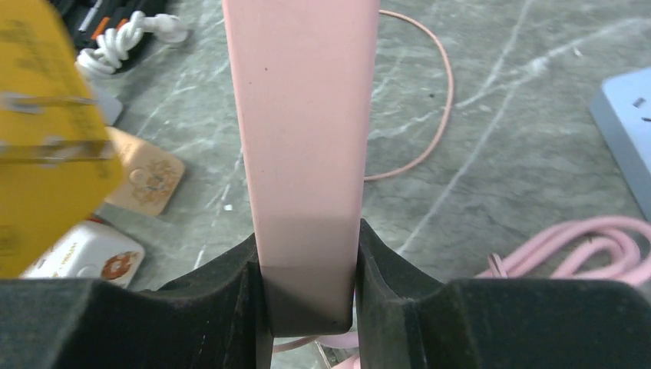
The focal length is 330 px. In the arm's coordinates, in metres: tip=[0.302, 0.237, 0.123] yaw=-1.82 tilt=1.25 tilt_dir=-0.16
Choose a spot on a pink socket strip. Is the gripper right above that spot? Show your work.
Pink socket strip: at (302, 45)
Where the gripper would land: (365, 260)
Gap right in the picture: about 0.028 m, after correcting for the viewing angle (in raw pixels, the point is left of the landing spot)
Gap up in the picture: about 0.009 m
Picture right, in the arm's axes = (cos(yaw), sin(yaw)) = (cos(-1.82), sin(-1.82)) = (-0.247, -0.969)
Picture up, in the arm's axes = (-sin(yaw), cos(yaw)) = (0.969, -0.247)
Move = gap right * picture right + gap up * picture up = 0.028 * (-0.247, -0.969) + 0.009 * (0.969, -0.247) = (0.002, -0.029) m
Goal = tip + move = (0.302, 0.237) + (0.002, -0.029) = (0.304, 0.208) m
Length of the move = sqrt(0.002^2 + (-0.029)^2) = 0.029 m
Lined up (within 0.02 m)? 0.029 >= 0.02, so no
